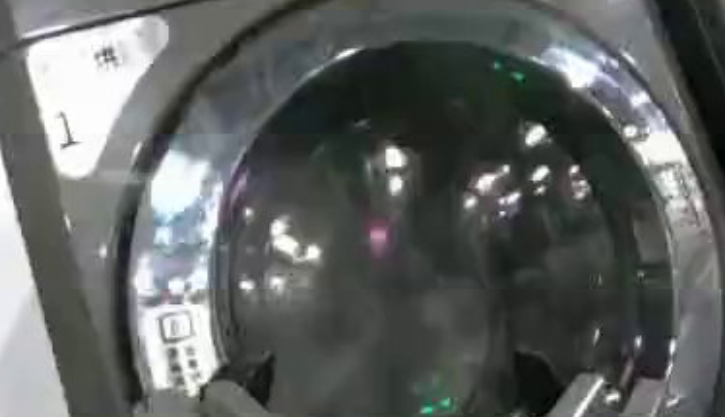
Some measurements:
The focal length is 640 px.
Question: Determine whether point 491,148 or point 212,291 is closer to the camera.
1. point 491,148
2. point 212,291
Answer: 2. point 212,291

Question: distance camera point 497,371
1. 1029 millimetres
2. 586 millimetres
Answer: 2. 586 millimetres

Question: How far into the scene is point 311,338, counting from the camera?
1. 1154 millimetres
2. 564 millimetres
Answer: 2. 564 millimetres

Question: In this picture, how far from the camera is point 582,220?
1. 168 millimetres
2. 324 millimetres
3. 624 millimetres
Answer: 3. 624 millimetres

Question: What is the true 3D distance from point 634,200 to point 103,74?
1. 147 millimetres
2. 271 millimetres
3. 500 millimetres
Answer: 3. 500 millimetres

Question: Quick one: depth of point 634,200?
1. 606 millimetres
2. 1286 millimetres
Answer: 1. 606 millimetres

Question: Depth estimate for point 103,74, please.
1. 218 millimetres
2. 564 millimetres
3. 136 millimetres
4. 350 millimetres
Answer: 2. 564 millimetres

